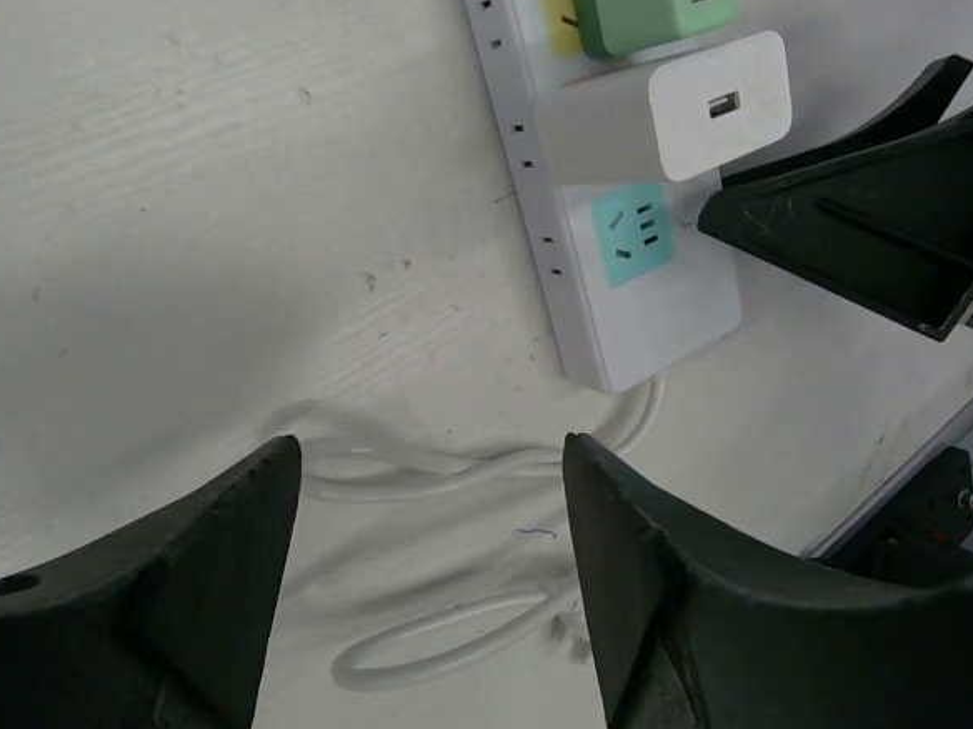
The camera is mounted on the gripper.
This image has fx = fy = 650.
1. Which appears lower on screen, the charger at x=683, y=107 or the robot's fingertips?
In the frame, the robot's fingertips appear lower than the charger at x=683, y=107.
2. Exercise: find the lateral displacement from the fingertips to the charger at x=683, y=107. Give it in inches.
I'd say 2.7 inches right.
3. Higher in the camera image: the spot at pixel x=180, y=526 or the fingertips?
The fingertips are higher in the camera image.
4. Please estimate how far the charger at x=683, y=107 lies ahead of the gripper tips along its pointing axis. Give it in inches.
Approximately 3.3 inches.
